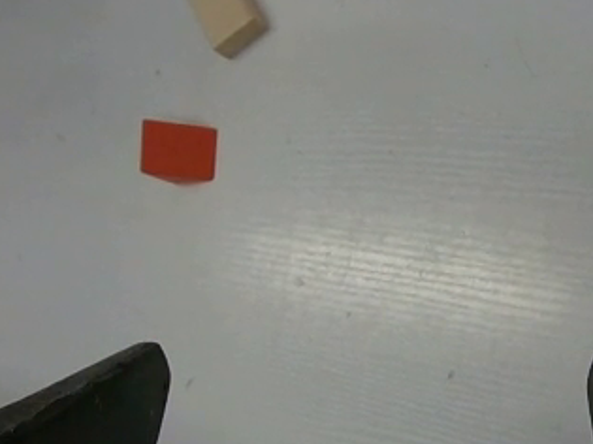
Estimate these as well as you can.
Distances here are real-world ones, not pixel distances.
1. How far are the spot at (573, 157) and the spot at (294, 27) from each other? No need to be exact. Say it as you would aloud.
one hundred sixty-six millimetres
2. At what distance from the camera does the spot at (573, 157) appear? No need to be exact. Say it as you would aloud.
three hundred eighteen millimetres
3. Estimate the camera's range to the spot at (501, 189). No need to be exact. Say it as you would aloud.
three hundred thirty-two millimetres
